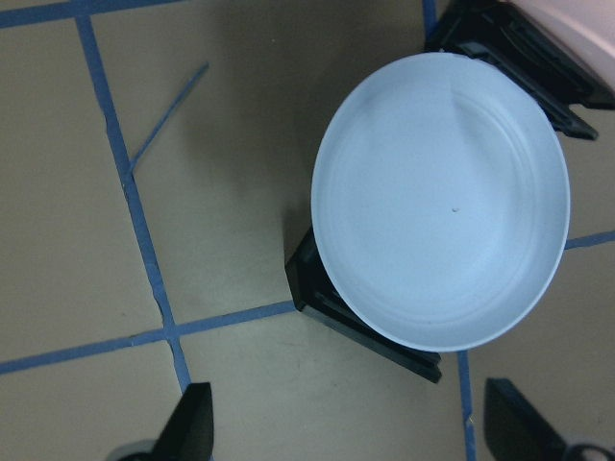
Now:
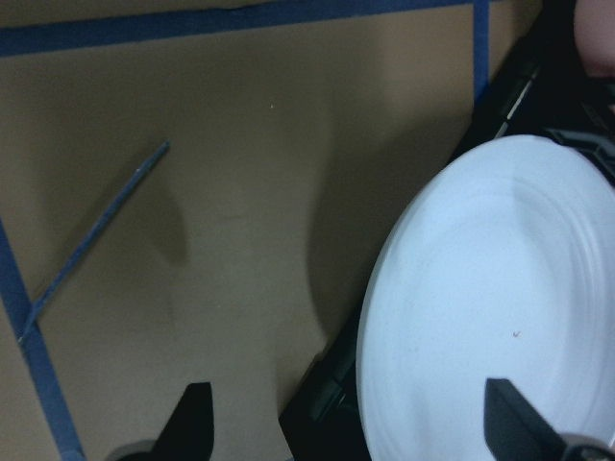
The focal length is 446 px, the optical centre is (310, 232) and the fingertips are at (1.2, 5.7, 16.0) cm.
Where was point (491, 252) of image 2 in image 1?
[433, 145]
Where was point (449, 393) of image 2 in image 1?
[396, 244]
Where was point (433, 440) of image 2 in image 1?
[383, 273]
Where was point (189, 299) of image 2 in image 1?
[223, 170]
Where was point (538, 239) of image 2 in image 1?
[478, 140]
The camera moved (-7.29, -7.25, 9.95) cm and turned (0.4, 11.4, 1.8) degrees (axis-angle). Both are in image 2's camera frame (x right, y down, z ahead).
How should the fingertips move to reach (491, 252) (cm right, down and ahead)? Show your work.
Same point in image 1: (433, 145)
Lens distortion: small
With the camera's turn undone = (433, 145) rotated by (-0.4, -11.4, -1.8) degrees = (339, 149)
Disparity in x = 339 - 491 = -152 px
Pixels from centre = 339 - 310 = 29 px
Depth = (focal length * move right - pixels from centre * move ahead) / disparity = (446 * (-7.29) - 29 * 9.95) / (-152) = (-3251.34 - 288.55) / (-152) = -3539.89 / (-152) = 23.3 cm
Right of the camera = (x - centre x) * depth / focal length = (491 - 310) * 23.3 / 446 = 9.5 cm
Down from the camera = (y - centre y) * depth / focal length = (252 - 232) * 23.3 / 446 = 1.0 cm
From the fingertips = (right, down, depth) - fingertips = (9.5, 1.0, 23.3) - (1.2, 5.7, 16.0) = (8.3, -4.7, 7.3) cm
Is that point where the fingertips would close? no
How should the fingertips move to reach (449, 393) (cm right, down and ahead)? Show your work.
Same point in image 1: (396, 244)
Lens distortion: small
With the camera's turn undone = (396, 244) rotated by (-0.4, -11.4, -1.8) degrees = (307, 246)
Disparity in y = 246 - 393 = -147 px
Pixels from centre = 246 - 232 = 14 px
Depth = (focal length * move down - pixels from centre * move ahead) / disparity = (446 * (-7.25) - 14 * 9.95) / (-147) = (-3233.5 - 139.3) / (-147) = -3372.8 / (-147) = 22.9 cm
Right of the camera = (x - centre x) * depth / focal length = (449 - 310) * 22.9 / 446 = 7.1 cm
Down from the camera = (y - centre y) * depth / focal length = (393 - 232) * 22.9 / 446 = 8.3 cm
From the fingertips = (right, down, depth) - fingertips = (7.1, 8.3, 22.9) - (1.2, 5.7, 16.0) = (5.9, 2.6, 6.9) cm
Is that point where the fingertips would close? no
